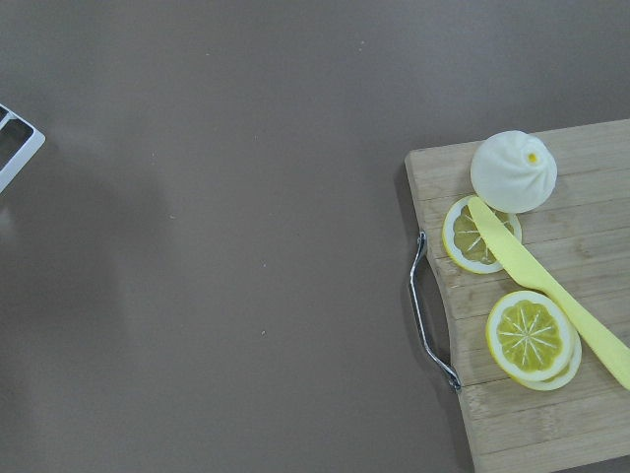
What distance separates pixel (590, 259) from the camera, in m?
0.336m

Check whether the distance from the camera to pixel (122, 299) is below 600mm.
yep

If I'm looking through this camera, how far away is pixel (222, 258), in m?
0.338m

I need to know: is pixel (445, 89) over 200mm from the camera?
yep

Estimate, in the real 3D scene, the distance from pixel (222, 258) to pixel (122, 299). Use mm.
76mm

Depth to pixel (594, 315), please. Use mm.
327mm

